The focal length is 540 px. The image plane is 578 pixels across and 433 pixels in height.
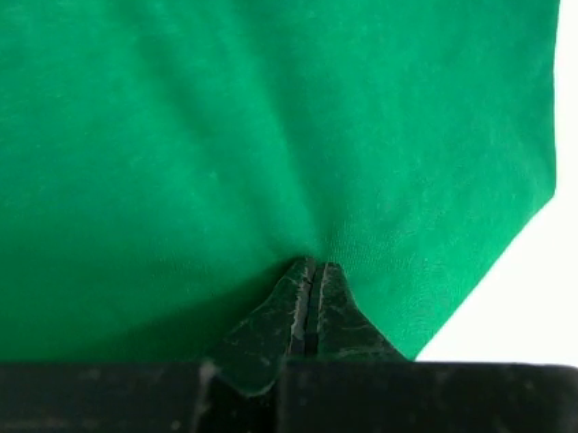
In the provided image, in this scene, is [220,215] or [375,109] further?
[375,109]

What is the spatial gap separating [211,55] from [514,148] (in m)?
0.142

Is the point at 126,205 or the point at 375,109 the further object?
the point at 375,109

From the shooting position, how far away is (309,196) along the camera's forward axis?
136mm

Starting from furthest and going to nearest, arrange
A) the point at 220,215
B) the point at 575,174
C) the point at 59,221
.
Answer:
the point at 575,174 > the point at 220,215 > the point at 59,221

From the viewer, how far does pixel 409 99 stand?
153 millimetres

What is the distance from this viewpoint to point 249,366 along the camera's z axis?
78 millimetres

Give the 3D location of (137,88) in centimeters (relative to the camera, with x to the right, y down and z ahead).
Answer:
(-2.7, -2.3, 9.8)

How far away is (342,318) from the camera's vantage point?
100 mm

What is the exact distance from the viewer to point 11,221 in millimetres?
92

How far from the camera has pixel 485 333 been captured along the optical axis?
24.2cm

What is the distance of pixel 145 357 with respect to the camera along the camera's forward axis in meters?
0.117

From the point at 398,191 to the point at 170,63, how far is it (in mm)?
83

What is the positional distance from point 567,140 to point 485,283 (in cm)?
8.9

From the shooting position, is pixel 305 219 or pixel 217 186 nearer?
pixel 217 186

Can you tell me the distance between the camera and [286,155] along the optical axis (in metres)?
0.126

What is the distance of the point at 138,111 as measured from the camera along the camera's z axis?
99 mm

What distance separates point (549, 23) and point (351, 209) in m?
0.121

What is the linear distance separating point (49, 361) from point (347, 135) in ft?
0.275

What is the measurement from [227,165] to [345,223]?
1.78 inches

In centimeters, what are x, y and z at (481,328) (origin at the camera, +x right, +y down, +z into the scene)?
(8.8, 5.1, 23.8)

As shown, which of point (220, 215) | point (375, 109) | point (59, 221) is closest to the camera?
point (59, 221)

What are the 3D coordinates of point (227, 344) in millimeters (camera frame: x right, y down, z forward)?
(-10, 21, 90)
